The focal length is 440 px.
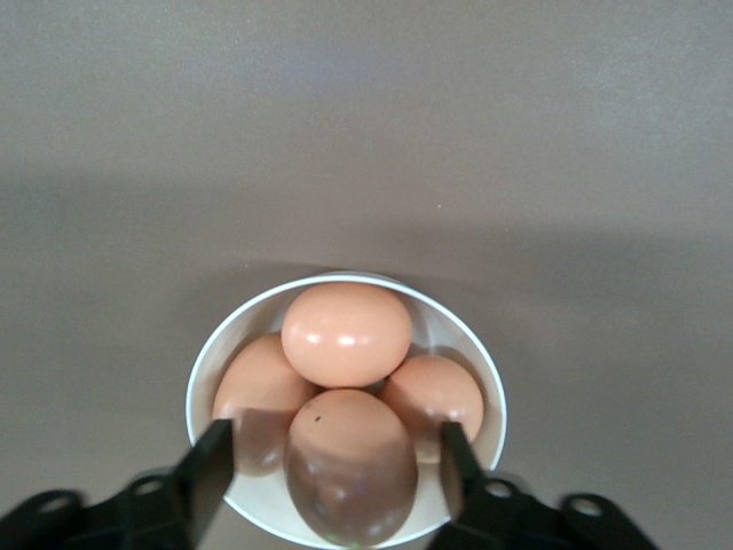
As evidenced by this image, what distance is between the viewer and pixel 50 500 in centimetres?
10.4

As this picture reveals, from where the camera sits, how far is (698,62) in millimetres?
169

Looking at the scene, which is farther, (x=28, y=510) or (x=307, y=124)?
(x=307, y=124)

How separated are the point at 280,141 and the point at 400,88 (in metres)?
0.05

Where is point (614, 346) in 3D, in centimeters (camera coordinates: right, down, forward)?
(11.4, 3.2, 20.4)

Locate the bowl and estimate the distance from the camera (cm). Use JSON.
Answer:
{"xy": [201, 379], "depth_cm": 16.5}

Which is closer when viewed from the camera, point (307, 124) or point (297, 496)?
point (297, 496)

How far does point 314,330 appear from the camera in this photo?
0.15 meters

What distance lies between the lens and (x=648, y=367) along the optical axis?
207mm

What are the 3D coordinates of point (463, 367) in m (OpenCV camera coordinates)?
(0.037, 0.036, 0.177)

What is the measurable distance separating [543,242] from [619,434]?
0.11 m

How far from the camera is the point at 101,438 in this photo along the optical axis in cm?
22.4

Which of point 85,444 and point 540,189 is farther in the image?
point 85,444

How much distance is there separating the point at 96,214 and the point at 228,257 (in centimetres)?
5.9

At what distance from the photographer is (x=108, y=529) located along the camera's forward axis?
10.3 cm

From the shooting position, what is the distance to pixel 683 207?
185 millimetres

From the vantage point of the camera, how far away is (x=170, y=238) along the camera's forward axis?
192mm

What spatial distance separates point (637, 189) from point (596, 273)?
38 millimetres

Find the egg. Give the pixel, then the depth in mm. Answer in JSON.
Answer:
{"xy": [349, 470], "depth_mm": 131}
